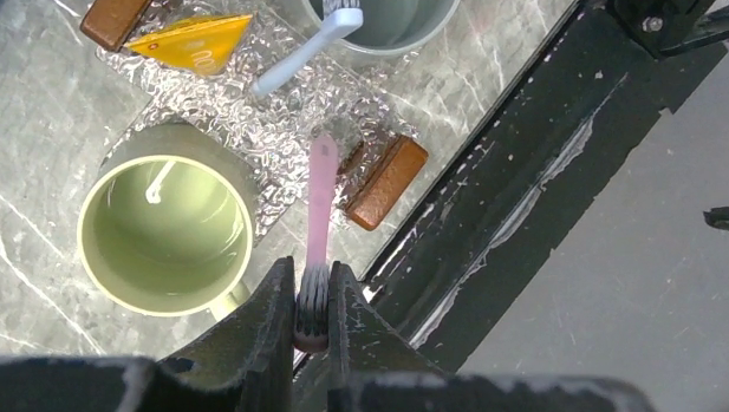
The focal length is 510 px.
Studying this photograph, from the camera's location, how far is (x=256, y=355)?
79mm

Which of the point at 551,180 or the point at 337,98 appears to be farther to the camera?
the point at 551,180

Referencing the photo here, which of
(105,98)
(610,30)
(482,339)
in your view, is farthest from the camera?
(482,339)

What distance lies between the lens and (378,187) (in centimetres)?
29.9

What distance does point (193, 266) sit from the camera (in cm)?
34.3

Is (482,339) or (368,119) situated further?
(482,339)

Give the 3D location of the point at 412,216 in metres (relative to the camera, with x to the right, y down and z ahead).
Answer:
(0.037, 0.008, 0.401)

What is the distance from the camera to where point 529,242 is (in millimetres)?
425

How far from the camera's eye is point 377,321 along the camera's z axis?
9.8 cm

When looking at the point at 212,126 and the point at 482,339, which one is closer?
the point at 212,126

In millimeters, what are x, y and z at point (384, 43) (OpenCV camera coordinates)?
(13, -107, 339)

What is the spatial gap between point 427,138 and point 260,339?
312 millimetres

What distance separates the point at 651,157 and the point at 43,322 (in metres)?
0.49

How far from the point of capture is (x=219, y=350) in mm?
81

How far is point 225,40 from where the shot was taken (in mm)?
208

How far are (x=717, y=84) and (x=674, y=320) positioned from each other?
217 millimetres

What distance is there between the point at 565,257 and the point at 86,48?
0.39 meters

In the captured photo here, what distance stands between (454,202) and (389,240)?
5.9cm

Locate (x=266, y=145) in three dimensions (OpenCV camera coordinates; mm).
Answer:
(-62, -38, 319)

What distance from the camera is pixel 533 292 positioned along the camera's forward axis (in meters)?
0.44

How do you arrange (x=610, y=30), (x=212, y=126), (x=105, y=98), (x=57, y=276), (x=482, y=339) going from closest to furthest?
(x=212, y=126) < (x=105, y=98) < (x=57, y=276) < (x=610, y=30) < (x=482, y=339)

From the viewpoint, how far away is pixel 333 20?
16.6 cm

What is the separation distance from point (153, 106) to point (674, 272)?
463mm
